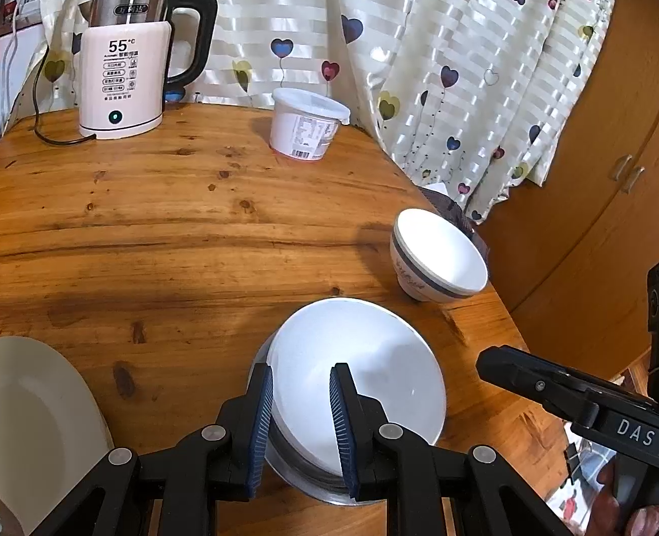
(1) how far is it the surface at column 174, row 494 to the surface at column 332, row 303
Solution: about 5.9 in
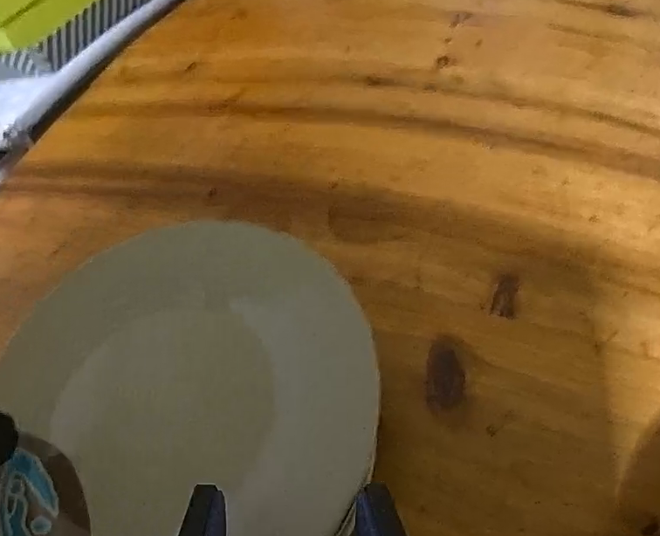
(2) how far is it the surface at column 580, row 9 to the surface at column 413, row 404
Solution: about 12.5 in
